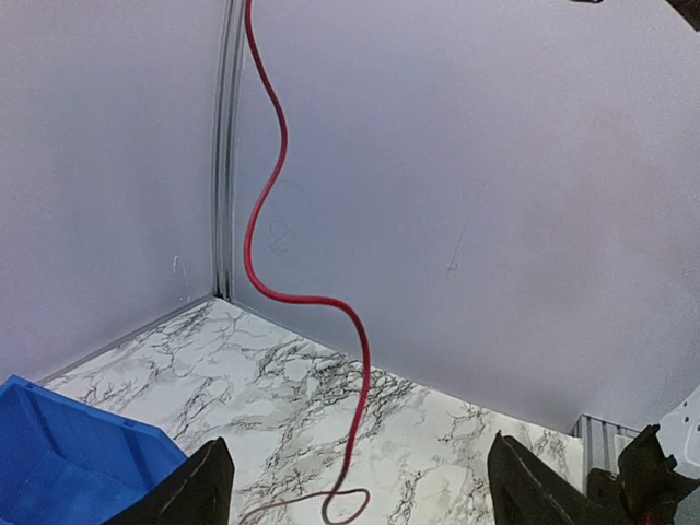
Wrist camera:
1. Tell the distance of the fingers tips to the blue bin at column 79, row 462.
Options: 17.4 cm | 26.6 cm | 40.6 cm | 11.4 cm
40.6 cm
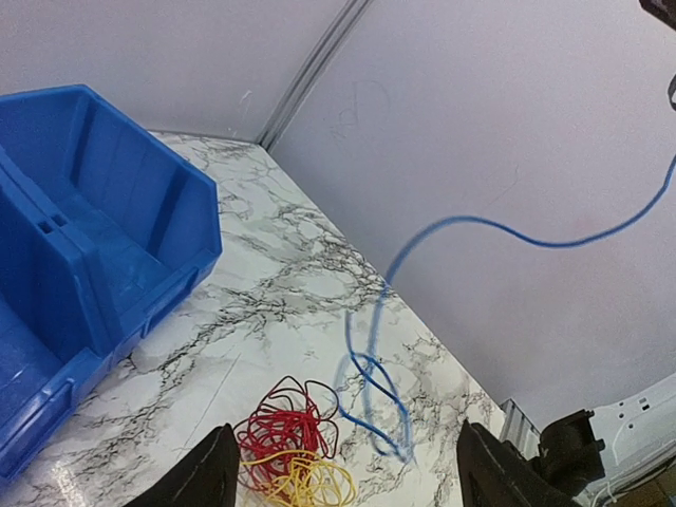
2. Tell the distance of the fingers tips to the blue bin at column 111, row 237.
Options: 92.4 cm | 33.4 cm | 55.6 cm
33.4 cm
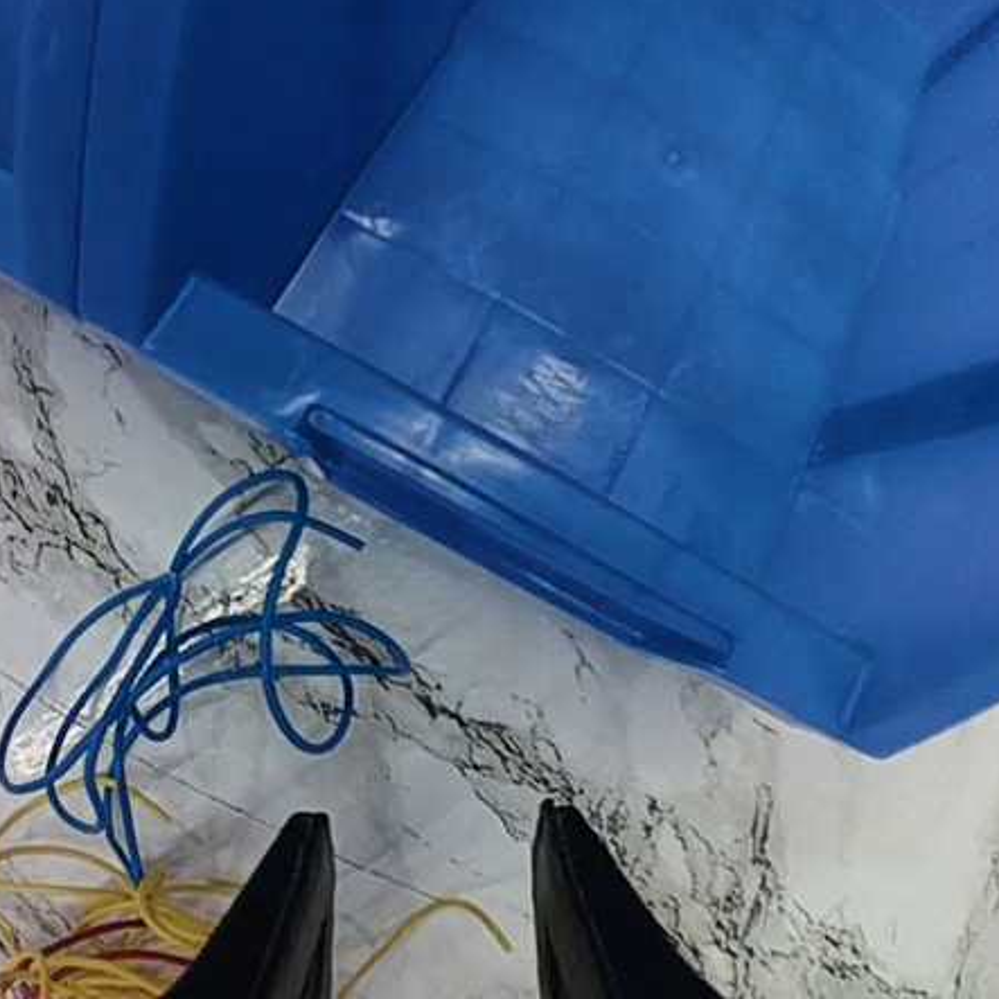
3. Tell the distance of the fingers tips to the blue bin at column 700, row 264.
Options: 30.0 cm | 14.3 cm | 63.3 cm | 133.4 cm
14.3 cm
